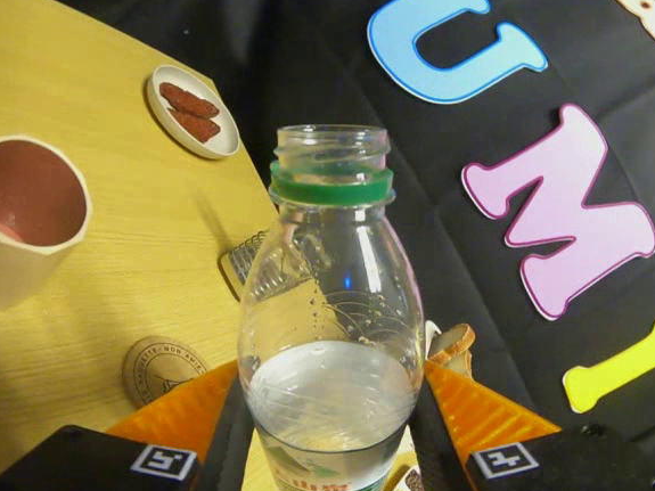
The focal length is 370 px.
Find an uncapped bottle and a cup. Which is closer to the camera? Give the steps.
Uncapped bottle: pixel (329, 310), depth ~ 9.4 cm
Cup: pixel (15, 222), depth ~ 18.9 cm
Compare the depths: 9.4 < 18.9
Answer: uncapped bottle
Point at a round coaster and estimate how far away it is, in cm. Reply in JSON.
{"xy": [162, 368], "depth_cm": 25.2}
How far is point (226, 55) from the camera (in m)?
0.826
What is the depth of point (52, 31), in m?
0.389
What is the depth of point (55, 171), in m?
0.178
